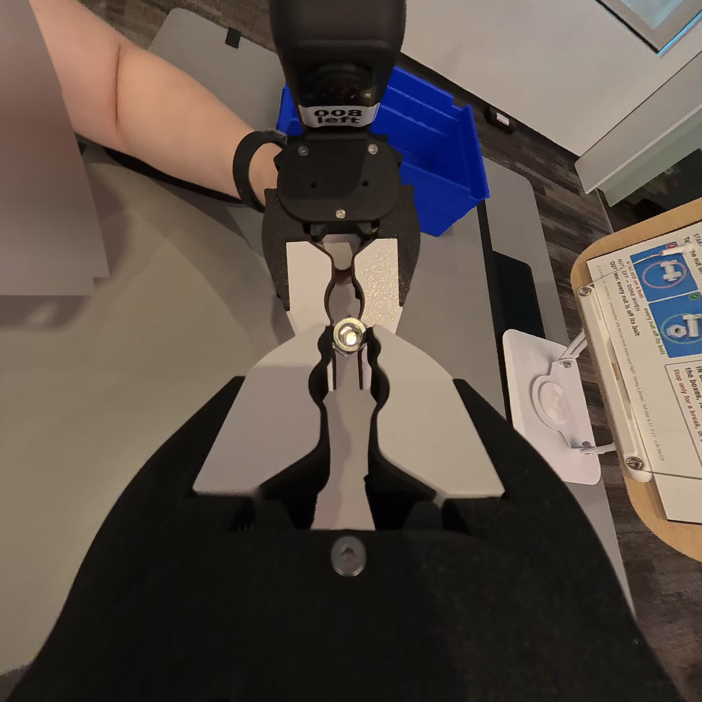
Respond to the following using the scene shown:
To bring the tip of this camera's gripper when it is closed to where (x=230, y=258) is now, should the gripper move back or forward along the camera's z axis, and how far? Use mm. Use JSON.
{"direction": "forward", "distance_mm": 208}

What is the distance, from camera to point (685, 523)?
10.02 inches

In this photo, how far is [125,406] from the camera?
0.264 m

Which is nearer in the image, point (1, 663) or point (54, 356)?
point (1, 663)

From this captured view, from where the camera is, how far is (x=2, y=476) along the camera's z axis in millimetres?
221

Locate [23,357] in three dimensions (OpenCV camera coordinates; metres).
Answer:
(-0.278, 0.006, 0.250)

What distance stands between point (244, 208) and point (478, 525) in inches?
16.67

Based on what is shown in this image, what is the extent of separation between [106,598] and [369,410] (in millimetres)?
311

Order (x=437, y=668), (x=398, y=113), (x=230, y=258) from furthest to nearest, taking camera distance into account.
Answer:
(x=398, y=113)
(x=230, y=258)
(x=437, y=668)

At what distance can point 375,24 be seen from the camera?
0.093m

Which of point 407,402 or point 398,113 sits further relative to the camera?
point 398,113

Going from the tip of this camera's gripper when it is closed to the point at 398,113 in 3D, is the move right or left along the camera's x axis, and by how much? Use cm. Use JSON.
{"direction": "right", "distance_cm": 8.1}

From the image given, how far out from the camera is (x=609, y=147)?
255.7 cm

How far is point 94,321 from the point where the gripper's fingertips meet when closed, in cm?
27.7

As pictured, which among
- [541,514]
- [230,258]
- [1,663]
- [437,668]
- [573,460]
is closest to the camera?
[437,668]

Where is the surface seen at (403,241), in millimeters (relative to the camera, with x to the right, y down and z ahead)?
(31, -66, 176)

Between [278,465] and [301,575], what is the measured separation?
0.024 metres

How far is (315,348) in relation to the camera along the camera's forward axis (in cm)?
10.8

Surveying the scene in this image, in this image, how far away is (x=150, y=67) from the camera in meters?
0.269

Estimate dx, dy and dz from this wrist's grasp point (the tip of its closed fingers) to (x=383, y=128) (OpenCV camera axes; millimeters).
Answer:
(58, -382, 375)

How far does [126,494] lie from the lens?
0.061 m

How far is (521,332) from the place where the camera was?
50.2 centimetres

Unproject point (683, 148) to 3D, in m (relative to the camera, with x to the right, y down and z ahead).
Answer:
(2.643, -1.611, 2.341)

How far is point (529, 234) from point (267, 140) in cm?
58.4

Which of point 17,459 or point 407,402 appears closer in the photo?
point 407,402

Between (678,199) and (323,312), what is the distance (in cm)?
413.1

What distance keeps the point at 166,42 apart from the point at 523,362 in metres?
0.718
